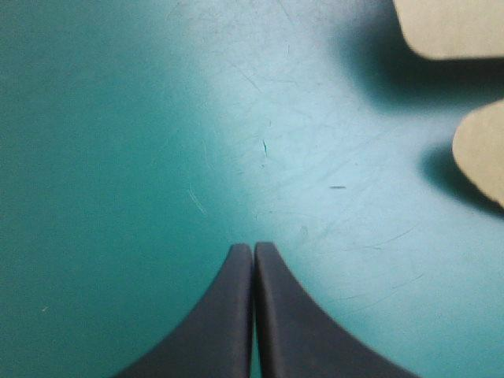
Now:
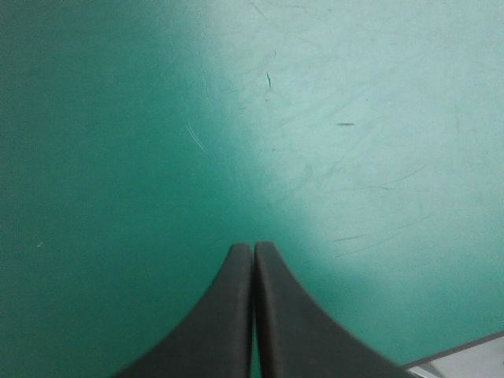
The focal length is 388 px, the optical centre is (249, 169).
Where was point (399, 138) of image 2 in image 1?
[389, 201]
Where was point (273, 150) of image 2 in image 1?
[270, 212]
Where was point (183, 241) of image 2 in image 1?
[184, 304]
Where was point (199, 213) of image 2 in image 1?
[200, 275]
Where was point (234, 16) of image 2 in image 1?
[232, 90]
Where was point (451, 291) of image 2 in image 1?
[448, 352]
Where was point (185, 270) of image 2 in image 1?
hidden
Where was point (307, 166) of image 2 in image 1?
[303, 228]
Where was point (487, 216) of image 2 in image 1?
[477, 276]
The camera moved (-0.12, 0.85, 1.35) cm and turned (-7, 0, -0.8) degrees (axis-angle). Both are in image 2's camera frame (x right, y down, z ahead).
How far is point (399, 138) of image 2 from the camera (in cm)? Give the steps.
Match in image 1: (389, 201)
Lens distortion: small
Corrected for the turn = (389, 201) rotated by (7, 0, 0.8) degrees = (388, 155)
Disparity in y = 155 - 138 = 17 px
Pixels from centre = 155 - 169 = -14 px
Depth = (focal length · move down - pixels from centre · move ahead) / disparity = (388 · 0.85 - (-14) · 1.35) / 17 = (329.8 - (-18.9)) / 17 = 348.7 / 17 = 20.5 cm
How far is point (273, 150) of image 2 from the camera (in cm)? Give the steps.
Match in image 1: (270, 212)
Lens distortion: small
Corrected for the turn = (270, 212) rotated by (7, 0, 0.8) degrees = (270, 165)
Disparity in y = 165 - 150 = 15 px
Pixels from centre = 165 - 169 = -4 px
Depth = (focal length · move down - pixels from centre · move ahead) / disparity = (388 · 0.85 - (-4) · 1.35) / 15 = (329.8 - (-5.4)) / 15 = 335.2 / 15 = 22.3 cm
